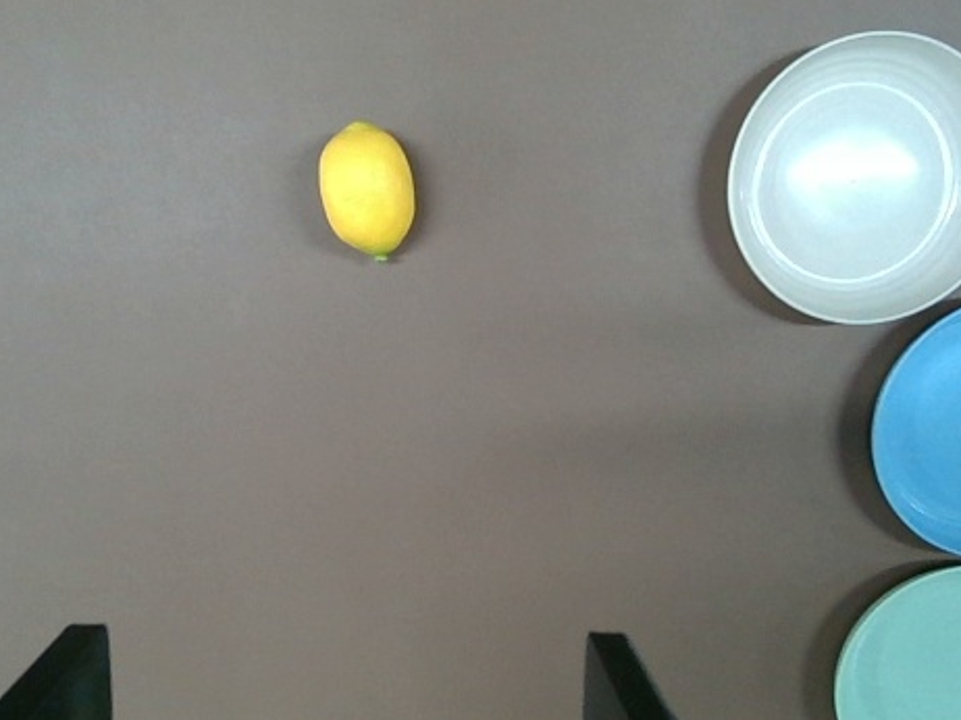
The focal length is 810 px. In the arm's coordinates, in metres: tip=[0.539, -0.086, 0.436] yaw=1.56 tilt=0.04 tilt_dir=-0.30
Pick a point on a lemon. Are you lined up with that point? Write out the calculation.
Lemon: pixel (367, 192)
Going straight down, the gripper lands at: (393, 376)
Error right in the picture ≈ -0.013 m
Error up in the picture ≈ 0.129 m
Picture right, in the arm's axes = (cos(yaw), sin(yaw)) = (cos(1.56), sin(1.56)) = (0.011, 1.000)
Picture up, in the arm's axes = (-sin(yaw), cos(yaw)) = (-1.000, 0.011)
Move = error right × picture right + error up × picture up = -0.013 × (0.011, 1.000) + 0.129 × (-1.000, 0.011) = (-0.129, -0.012) m
Target = tip + move = (0.539, -0.086) + (-0.129, -0.012) = (0.410, -0.098) m
Distance to move = √((-0.129)² + (-0.012)²) = 0.130 m
Lined up (within 0.02 m)? 0.130 ≥ 0.02, so no
